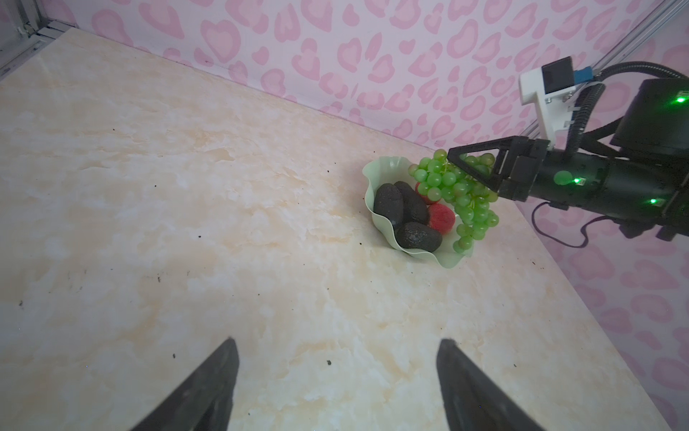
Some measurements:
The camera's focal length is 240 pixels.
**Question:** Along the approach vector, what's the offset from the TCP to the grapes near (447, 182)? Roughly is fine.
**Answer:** About 27 cm.

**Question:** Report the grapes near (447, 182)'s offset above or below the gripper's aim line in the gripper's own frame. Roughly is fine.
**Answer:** Down by 3 cm.

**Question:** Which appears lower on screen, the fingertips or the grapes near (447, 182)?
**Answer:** The fingertips.

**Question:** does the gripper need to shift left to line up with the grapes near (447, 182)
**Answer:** No.

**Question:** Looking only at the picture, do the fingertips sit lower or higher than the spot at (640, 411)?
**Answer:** Higher.

